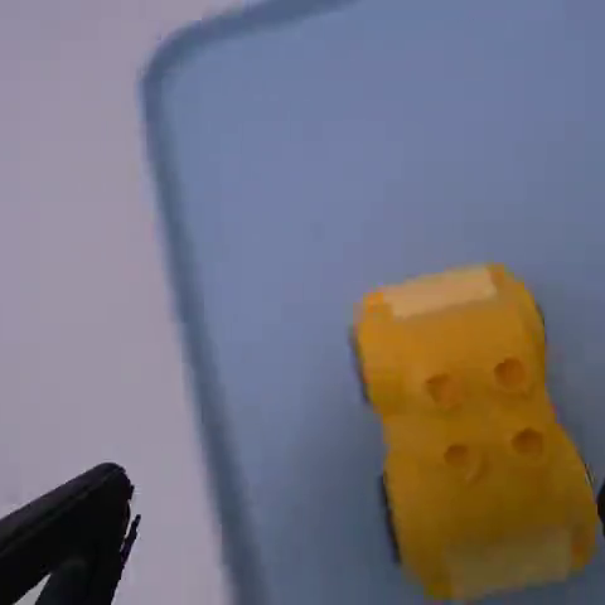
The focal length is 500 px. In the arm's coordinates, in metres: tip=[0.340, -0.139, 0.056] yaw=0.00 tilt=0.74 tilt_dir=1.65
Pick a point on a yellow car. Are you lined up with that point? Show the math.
Yellow car: at (477, 430)
Where the gripper would land if lowered straight down: (387, 472)
Offset right in the picture: about 0.026 m
Offset up in the picture: about 0.012 m
Picture right, in the arm's axes = (cos(yaw), sin(yaw)) = (cos(0.00), sin(0.00)) = (1.000, 0.000)
Picture up, in the arm's axes = (-sin(yaw), cos(yaw)) = (0.000, 1.000)
Move = offset right * picture right + offset up * picture up = 0.026 * (1.000, 0.000) + 0.012 * (0.000, 1.000) = (0.026, 0.012) m
Target = tip + move = (0.340, -0.139) + (0.026, 0.012) = (0.366, -0.127) m
Length of the move = sqrt(0.026^2 + 0.012^2) = 0.029 m
Lined up (within 0.02 m)? 0.029 >= 0.02, so no
